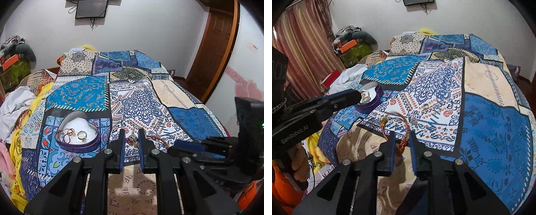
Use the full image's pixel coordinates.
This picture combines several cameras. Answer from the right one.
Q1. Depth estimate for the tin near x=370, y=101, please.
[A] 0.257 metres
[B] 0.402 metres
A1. [A]

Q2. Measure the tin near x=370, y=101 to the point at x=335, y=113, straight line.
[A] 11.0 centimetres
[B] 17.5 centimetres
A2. [B]

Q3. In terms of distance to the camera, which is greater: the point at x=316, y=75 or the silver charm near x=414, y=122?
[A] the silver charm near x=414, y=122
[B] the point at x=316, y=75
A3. [B]

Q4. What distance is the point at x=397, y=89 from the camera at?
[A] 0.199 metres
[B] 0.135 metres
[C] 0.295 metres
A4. [C]

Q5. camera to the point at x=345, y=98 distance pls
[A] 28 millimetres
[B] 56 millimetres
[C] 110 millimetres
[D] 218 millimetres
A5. [C]

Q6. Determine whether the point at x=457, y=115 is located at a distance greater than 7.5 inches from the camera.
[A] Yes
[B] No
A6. [B]

